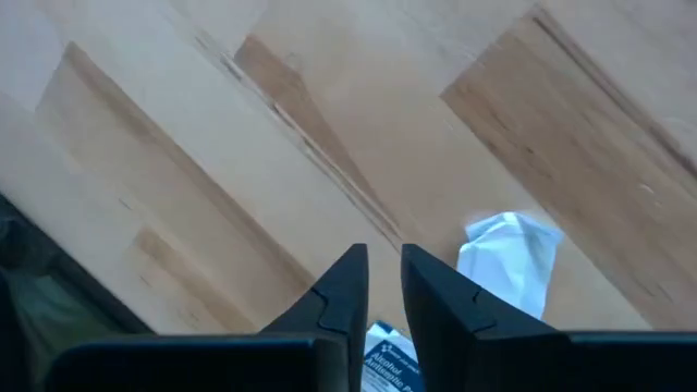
[INFO] the crumpled white packet at pixel (510, 261) distance from lens: 14.1 centimeters.
[INFO] distance between the crumpled white packet at pixel (510, 261) and the printed square packet at pixel (390, 365): 7.5 centimeters.
[INFO] estimated 3D distance, the surface at (199, 325) to the surface at (592, 159): 19.6 centimeters.
[INFO] camera-nearest of the printed square packet at pixel (390, 365) and the surface at (592, 159): The surface at (592, 159).
[INFO] camera-to-surface at (90, 337) distance: 19.2 centimeters.
[INFO] the surface at (199, 325) range from camera: 18.5 centimeters.
